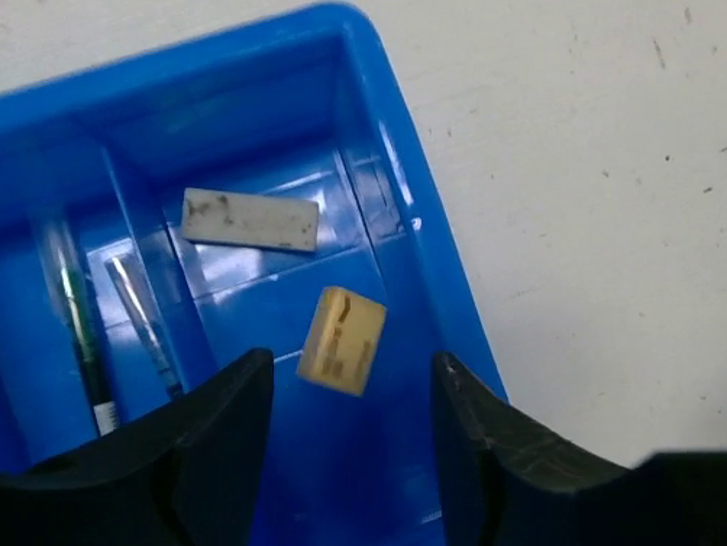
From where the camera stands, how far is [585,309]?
0.848 ft

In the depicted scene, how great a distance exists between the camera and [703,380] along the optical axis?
0.260m

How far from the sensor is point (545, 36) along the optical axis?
0.875ft

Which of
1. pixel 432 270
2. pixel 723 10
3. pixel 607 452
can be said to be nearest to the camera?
pixel 432 270

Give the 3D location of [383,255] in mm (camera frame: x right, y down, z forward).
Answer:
(8, -7, 242)

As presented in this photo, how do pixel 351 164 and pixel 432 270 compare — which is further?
pixel 351 164

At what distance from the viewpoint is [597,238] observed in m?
0.262

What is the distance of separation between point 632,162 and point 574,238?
46 mm

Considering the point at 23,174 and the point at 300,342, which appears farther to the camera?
the point at 300,342

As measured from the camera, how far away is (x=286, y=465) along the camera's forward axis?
23.8cm

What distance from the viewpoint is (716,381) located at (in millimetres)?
261

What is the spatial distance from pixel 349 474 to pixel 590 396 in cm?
11.4

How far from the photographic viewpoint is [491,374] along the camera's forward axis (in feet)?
0.554

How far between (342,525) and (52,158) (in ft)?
0.588

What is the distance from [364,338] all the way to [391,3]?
173 mm

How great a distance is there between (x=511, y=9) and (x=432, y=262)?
16.0 cm

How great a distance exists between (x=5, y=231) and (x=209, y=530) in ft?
0.624

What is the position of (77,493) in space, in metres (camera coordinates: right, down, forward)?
(-0.027, 0.021, 0.053)

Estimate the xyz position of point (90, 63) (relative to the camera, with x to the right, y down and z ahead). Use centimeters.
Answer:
(-11.7, -9.0, 24.7)

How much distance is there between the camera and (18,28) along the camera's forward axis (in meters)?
0.246

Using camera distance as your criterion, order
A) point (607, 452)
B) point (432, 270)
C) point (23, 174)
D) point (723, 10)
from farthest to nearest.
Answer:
point (723, 10)
point (607, 452)
point (23, 174)
point (432, 270)

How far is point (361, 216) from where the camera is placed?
9.76 inches

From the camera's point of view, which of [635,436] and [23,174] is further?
[635,436]
